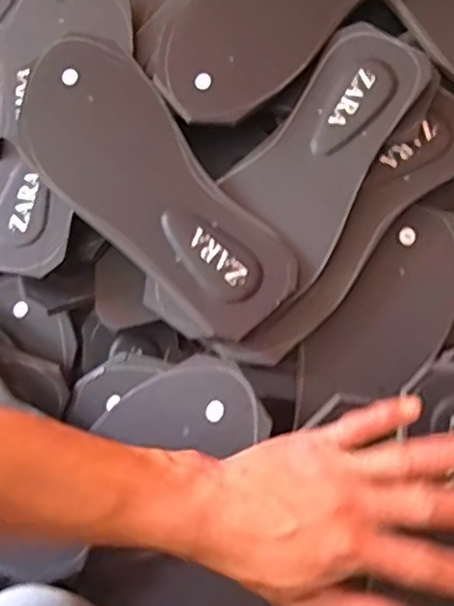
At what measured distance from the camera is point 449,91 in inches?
19.00

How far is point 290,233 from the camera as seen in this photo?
1.516 ft

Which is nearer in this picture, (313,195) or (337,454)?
(337,454)

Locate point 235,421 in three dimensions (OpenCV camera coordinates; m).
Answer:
(0.005, 0.078, 0.450)

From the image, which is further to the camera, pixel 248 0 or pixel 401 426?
pixel 248 0

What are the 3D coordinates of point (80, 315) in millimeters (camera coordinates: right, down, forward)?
(-113, 10, 508)

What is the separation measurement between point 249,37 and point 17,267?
234 millimetres

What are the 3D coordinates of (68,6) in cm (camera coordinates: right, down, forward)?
(-12.4, -23.2, 49.5)

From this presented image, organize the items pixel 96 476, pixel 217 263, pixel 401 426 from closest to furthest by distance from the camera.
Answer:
pixel 96 476, pixel 401 426, pixel 217 263

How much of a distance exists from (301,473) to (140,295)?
0.566 feet

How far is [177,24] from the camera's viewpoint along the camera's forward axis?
476mm

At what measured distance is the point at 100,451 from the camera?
362mm

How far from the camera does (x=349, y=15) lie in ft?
1.595

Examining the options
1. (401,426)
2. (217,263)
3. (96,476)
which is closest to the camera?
(96,476)

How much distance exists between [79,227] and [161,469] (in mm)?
186

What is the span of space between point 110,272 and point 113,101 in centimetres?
12.5

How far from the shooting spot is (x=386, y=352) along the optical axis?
492mm

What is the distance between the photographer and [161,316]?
0.465 meters

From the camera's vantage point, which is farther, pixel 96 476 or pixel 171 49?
pixel 171 49

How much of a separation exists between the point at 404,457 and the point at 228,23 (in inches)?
12.48

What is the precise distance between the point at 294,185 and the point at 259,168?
0.029 m

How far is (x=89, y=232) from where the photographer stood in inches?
18.53

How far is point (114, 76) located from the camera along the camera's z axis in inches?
18.37
